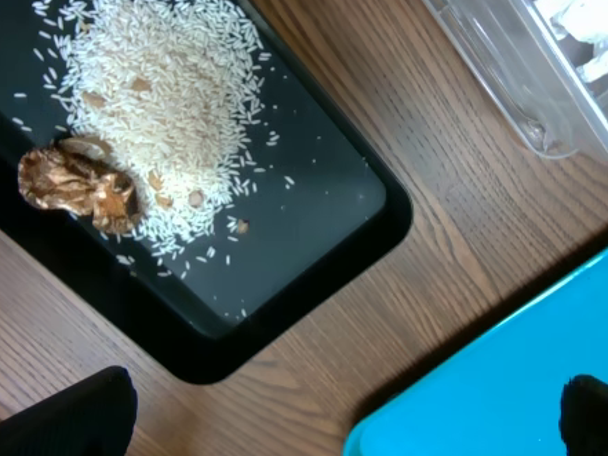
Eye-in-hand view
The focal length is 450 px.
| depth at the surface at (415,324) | 31.8 cm |
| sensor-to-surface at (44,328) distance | 33.4 cm |
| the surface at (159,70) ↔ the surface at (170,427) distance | 26.3 cm |
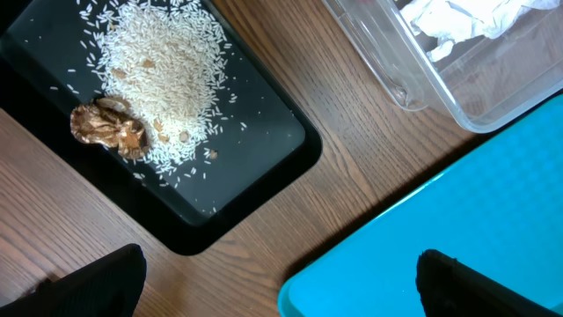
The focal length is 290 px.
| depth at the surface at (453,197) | 32.4 cm |
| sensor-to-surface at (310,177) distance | 30.9 cm |
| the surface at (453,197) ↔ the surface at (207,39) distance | 31.0 cm |
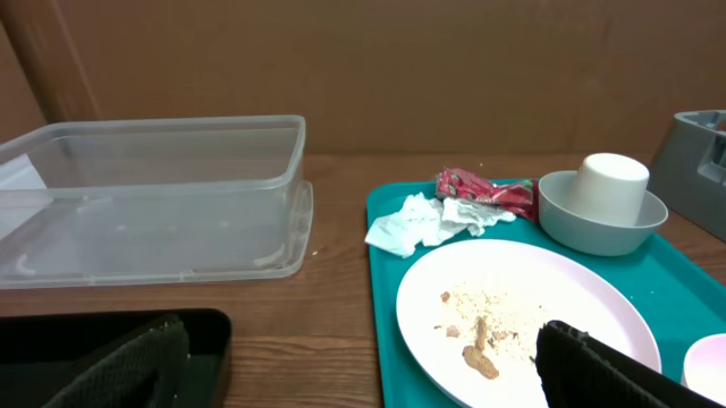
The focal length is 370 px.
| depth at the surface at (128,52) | 53.4 cm |
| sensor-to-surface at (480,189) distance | 42.5 cm |
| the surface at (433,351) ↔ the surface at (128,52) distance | 58.0 cm |
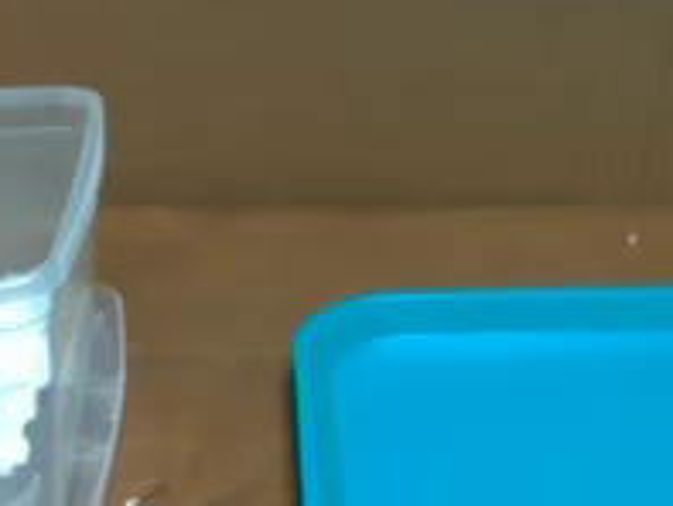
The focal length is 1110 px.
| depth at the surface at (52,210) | 45.6 cm |
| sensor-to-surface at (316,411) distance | 42.1 cm |
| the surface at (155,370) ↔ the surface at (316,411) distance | 8.1 cm |
